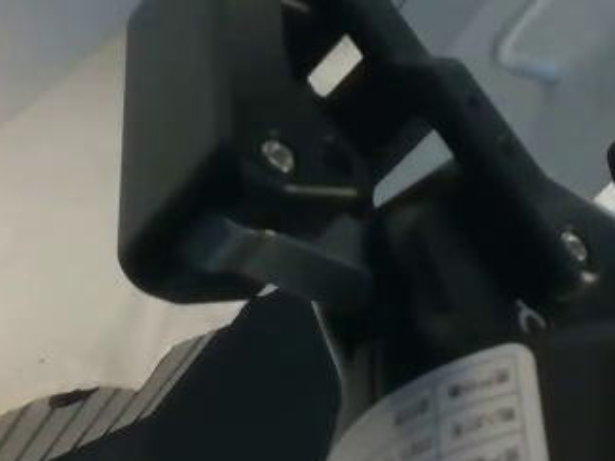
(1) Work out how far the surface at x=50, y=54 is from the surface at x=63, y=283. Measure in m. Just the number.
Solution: 0.298
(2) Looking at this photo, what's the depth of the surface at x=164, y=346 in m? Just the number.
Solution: 1.032
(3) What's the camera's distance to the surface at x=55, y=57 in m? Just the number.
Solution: 0.549
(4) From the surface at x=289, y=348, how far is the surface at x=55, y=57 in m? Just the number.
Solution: 0.698
